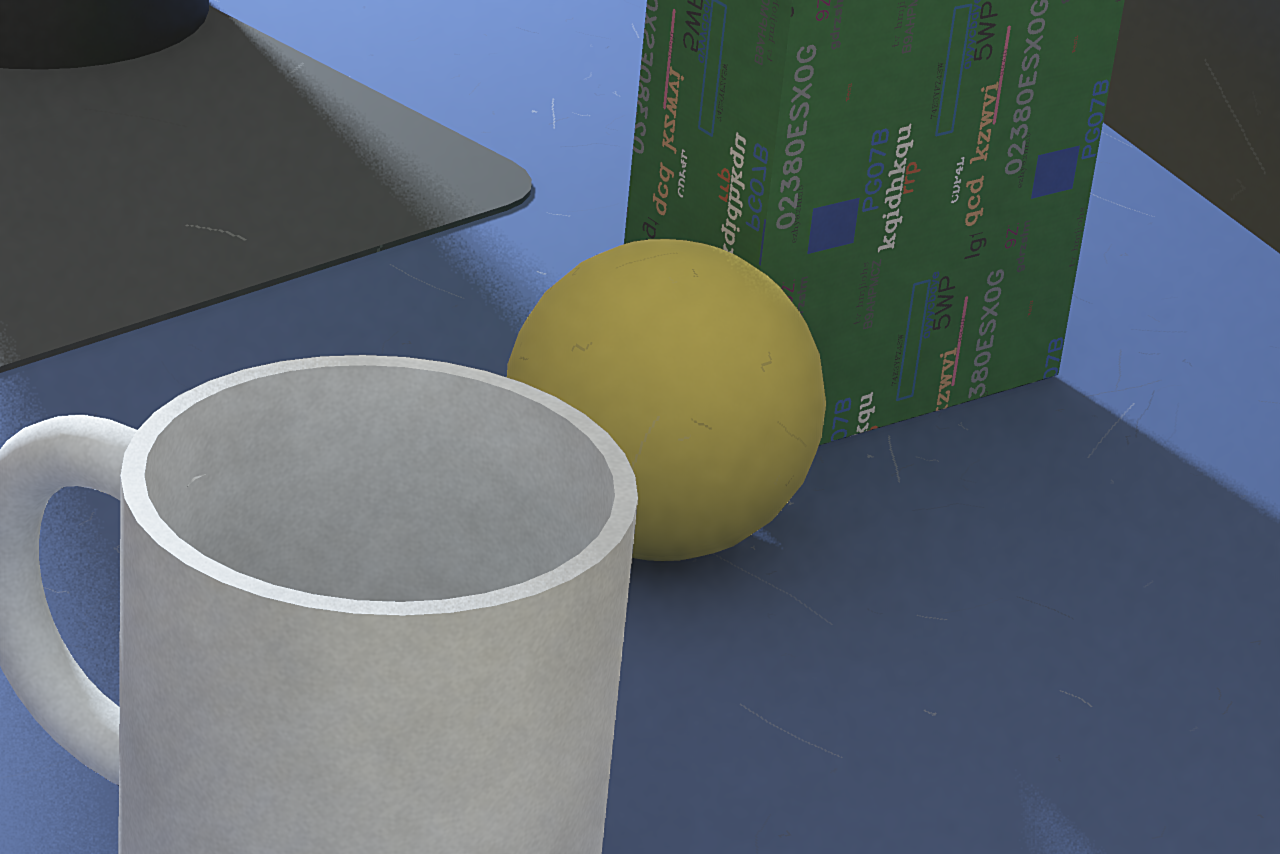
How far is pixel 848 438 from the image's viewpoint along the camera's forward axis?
582 millimetres

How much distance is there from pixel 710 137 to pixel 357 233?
0.117m

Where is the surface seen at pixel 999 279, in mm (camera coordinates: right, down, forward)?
(71, -29, 587)

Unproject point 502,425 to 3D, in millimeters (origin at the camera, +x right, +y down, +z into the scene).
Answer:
(-19, 0, 417)

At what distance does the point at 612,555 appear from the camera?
14.94 inches

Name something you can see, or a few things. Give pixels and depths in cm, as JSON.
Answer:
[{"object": "ball", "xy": [684, 385], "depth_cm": 50.0}]

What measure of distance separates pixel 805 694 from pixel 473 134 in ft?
0.764

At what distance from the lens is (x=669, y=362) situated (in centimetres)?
50.1

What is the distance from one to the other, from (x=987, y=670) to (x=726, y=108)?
113mm

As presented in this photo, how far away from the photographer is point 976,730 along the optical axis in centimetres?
49.7

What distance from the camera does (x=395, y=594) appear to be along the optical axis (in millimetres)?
435

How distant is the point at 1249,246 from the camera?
0.678 m

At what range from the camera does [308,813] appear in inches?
14.78

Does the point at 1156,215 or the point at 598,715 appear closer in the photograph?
the point at 598,715

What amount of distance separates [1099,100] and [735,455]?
126 millimetres

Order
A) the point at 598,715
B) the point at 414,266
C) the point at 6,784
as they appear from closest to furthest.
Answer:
the point at 598,715, the point at 6,784, the point at 414,266

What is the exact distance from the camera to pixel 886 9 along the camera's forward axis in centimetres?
53.5

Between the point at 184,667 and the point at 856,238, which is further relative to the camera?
the point at 856,238
